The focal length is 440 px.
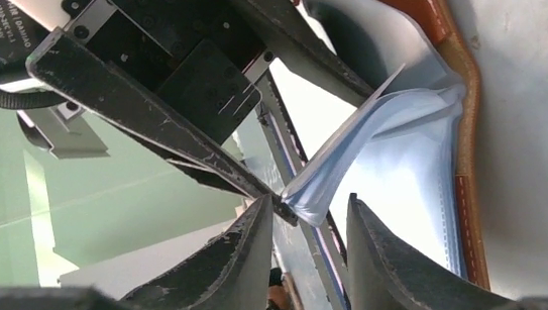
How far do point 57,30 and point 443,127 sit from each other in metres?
0.151

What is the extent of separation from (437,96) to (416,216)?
0.069 meters

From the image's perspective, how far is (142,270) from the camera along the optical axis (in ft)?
7.244

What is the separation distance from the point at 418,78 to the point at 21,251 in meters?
2.197

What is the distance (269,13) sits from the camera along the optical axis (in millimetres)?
181

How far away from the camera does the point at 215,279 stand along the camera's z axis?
81 millimetres

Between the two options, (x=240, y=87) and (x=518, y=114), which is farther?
(x=240, y=87)

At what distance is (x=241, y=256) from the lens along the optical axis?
0.093 metres

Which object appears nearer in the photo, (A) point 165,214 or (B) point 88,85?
(B) point 88,85

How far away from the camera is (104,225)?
202.4cm

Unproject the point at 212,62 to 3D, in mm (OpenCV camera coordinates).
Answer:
(-29, -44, 209)

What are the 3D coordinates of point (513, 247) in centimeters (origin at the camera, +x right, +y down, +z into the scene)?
(7.6, 3.0, 13.2)

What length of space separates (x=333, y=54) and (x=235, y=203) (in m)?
2.046

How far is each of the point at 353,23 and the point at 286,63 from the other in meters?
0.052

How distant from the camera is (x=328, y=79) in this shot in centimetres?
18.6

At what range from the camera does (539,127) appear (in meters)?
0.107

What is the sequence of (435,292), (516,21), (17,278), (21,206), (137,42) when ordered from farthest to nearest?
(17,278) → (21,206) → (137,42) → (516,21) → (435,292)

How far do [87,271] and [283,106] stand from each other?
6.890 ft

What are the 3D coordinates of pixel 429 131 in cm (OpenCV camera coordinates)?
(5.2, -0.8, 14.2)

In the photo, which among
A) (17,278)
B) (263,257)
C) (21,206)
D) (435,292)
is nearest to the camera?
(435,292)

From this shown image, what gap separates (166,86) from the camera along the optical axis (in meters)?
0.207

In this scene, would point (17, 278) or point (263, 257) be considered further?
point (17, 278)

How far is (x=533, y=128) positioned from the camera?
4.29 inches
